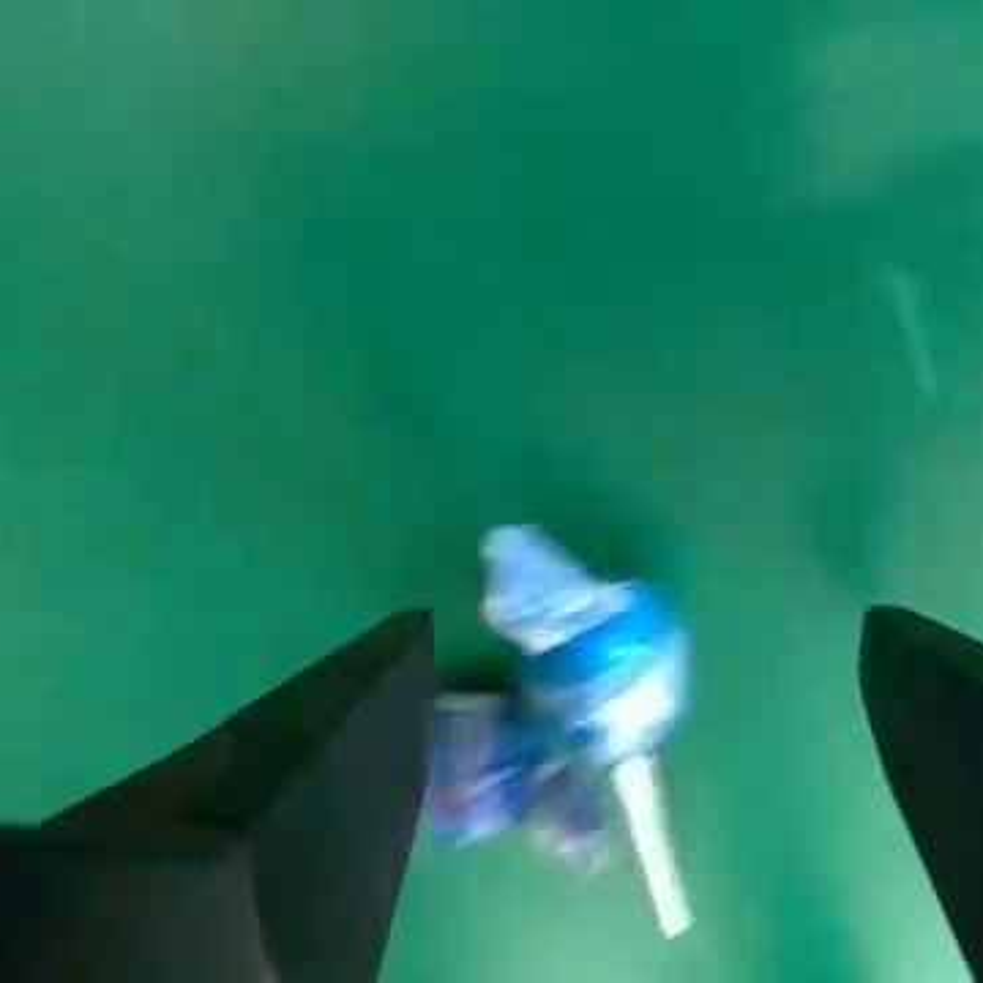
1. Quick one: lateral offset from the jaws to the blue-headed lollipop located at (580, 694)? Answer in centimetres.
Left 1.1 centimeters
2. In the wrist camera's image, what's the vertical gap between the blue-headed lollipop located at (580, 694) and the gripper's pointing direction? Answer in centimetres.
Down 0.9 centimeters
